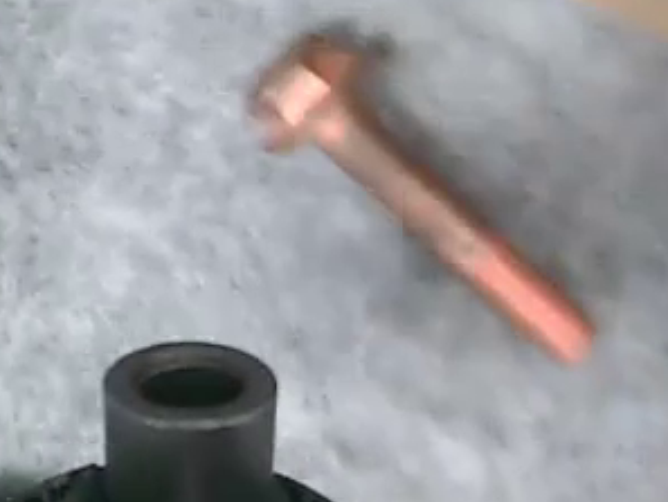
The depth of the loose bolt at [414, 226] is 17 cm.
The depth of the point at [106, 127] is 17 cm.
The depth of the point at [28, 82] is 17 cm.
The depth of the point at [84, 7] is 16 cm.
The depth of the point at [489, 314] is 19 cm.
The depth of the point at [61, 262] is 18 cm.
Relative to the camera, the point at [423, 458] sits at a depth of 19 cm.
In this image, the depth of the point at [390, 217] is roughly 18 cm.
